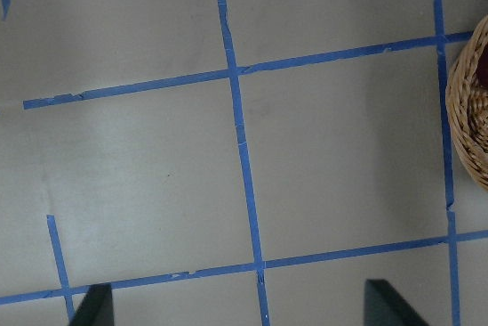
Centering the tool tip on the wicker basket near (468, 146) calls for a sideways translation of 251 mm right.
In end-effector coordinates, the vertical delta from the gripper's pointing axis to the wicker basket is 27 mm up.
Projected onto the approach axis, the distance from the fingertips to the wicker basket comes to 261 mm.
